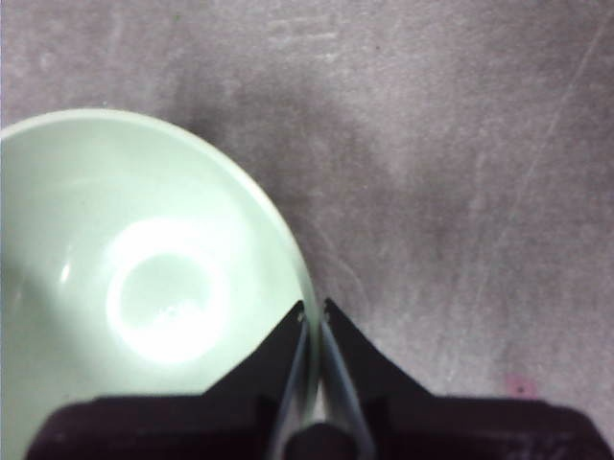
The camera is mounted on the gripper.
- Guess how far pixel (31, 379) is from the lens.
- 15.4 centimetres
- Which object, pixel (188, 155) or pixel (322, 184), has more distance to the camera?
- pixel (322, 184)
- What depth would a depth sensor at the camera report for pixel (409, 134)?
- 17.9 centimetres
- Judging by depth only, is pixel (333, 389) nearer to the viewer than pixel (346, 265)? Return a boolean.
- true
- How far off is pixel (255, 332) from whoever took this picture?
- 15.9 centimetres
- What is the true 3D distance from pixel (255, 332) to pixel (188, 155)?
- 6.7 centimetres
